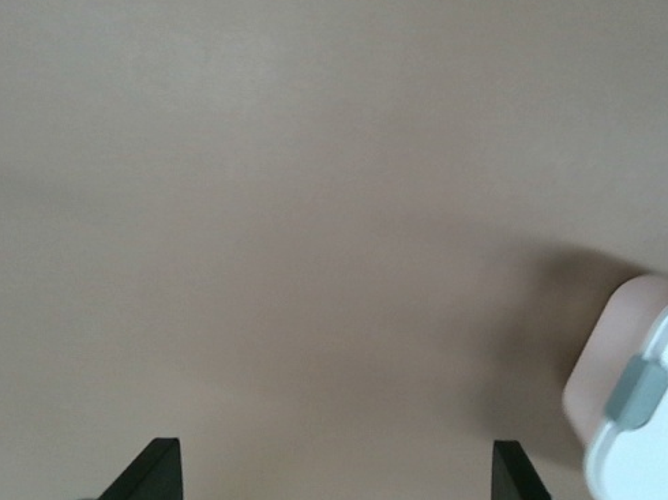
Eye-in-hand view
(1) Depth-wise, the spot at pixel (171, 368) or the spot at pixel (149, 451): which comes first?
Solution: The spot at pixel (149, 451) is closest.
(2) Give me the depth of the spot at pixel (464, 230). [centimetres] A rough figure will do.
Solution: Depth: 56 cm.
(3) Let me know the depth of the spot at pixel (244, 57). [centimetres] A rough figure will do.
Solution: Somewhere near 54 cm.
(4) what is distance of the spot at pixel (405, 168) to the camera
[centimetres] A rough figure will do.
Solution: Roughly 55 cm from the viewpoint.
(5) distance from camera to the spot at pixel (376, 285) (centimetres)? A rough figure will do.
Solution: 58 cm, roughly.
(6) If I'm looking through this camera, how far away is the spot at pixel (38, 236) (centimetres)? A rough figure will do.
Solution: About 59 cm.
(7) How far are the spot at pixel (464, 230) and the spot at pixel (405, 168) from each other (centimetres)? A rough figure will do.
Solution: Around 9 cm.
